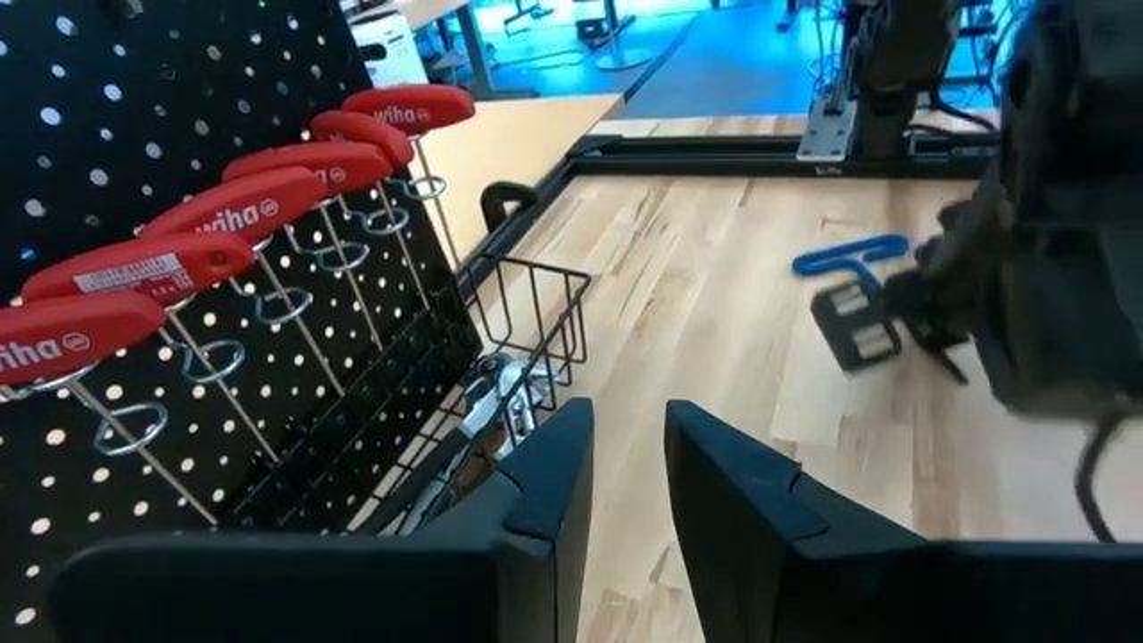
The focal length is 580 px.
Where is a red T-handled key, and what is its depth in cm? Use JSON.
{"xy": [418, 108], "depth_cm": 31.7}
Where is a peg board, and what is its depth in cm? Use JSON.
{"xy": [152, 95], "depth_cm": 25.4}
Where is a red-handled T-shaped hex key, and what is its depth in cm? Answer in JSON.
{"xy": [61, 331], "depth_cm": 18.9}
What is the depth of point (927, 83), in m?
0.542
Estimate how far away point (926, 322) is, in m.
0.361
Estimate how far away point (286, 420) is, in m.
0.334
